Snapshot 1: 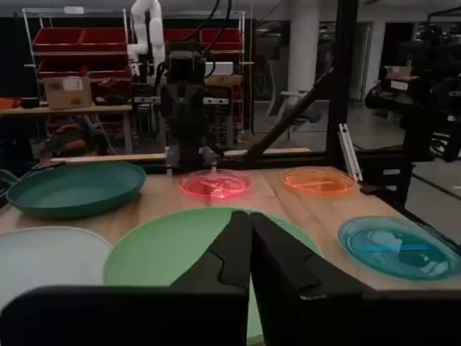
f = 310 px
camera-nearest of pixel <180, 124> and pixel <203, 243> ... pixel <203, 243>
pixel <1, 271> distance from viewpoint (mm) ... 376
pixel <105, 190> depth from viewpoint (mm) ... 635
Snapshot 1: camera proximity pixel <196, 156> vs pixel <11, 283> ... pixel <11, 283>
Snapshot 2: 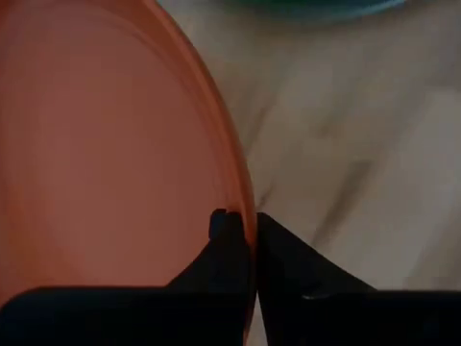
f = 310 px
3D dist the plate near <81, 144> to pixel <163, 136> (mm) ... 50
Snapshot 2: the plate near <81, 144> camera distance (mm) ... 147
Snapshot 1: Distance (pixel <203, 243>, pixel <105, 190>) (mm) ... 305
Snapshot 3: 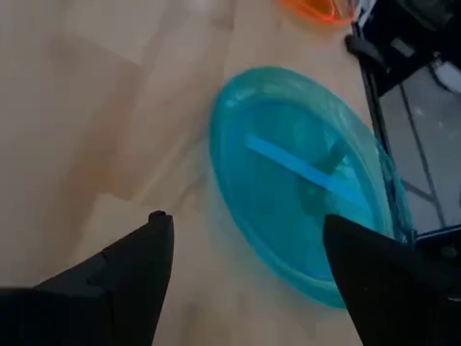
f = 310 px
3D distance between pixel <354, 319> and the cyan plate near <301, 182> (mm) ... 107
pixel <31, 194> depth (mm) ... 107
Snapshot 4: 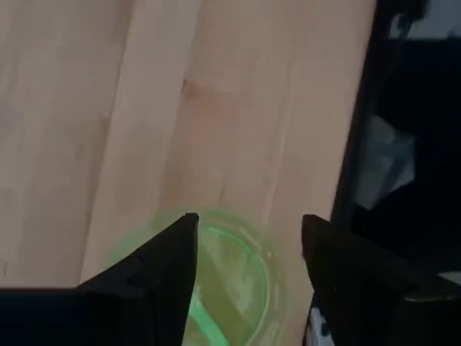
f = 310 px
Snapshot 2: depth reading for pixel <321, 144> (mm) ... 172
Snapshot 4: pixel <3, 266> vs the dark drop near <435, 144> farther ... dark drop near <435, 144>
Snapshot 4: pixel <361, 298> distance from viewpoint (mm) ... 69
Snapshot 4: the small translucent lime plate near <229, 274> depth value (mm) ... 260
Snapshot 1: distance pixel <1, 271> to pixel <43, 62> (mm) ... 3845
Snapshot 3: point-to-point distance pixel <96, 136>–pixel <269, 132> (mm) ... 103
